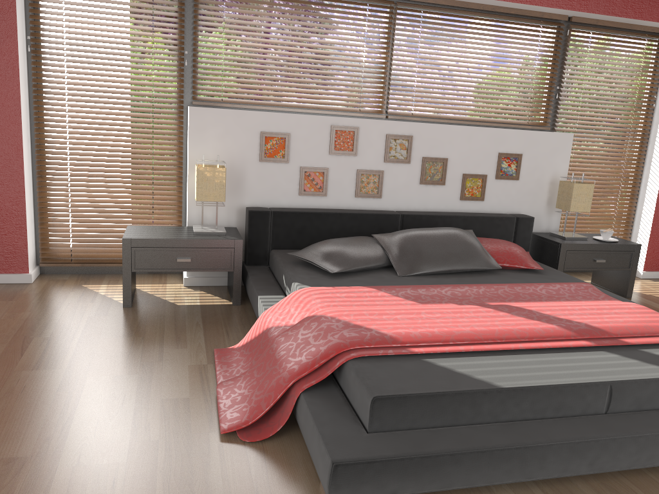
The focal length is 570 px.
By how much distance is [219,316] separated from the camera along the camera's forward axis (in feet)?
11.1

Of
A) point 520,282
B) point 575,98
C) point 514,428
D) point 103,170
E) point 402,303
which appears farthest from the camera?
point 575,98

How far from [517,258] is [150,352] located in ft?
7.54

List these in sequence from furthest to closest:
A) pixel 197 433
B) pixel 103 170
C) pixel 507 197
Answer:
pixel 507 197 > pixel 103 170 > pixel 197 433

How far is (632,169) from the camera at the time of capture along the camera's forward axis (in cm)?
495

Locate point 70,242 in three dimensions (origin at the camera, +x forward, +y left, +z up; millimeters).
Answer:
(3920, 1779, 29)

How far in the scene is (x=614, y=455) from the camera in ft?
6.38

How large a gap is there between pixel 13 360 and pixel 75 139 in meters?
1.71

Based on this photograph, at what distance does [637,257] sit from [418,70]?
2168 mm

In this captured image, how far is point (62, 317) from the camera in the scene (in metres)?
3.18

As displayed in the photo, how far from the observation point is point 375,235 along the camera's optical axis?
11.9 ft

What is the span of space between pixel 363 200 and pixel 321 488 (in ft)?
8.30

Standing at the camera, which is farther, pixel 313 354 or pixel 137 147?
pixel 137 147

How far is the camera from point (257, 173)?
387cm

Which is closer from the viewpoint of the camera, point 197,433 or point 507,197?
point 197,433

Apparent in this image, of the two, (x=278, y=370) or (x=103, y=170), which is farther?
(x=103, y=170)

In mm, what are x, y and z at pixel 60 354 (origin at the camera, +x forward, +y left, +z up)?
(2718, 1283, -510)

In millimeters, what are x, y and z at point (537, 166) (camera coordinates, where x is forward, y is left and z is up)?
(4409, -1608, 619)

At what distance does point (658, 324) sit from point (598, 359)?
22.2 inches

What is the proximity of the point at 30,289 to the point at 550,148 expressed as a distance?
383cm

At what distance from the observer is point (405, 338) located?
7.37ft

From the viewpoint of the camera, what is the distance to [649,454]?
1.99 metres

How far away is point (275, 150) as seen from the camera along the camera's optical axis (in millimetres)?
3865
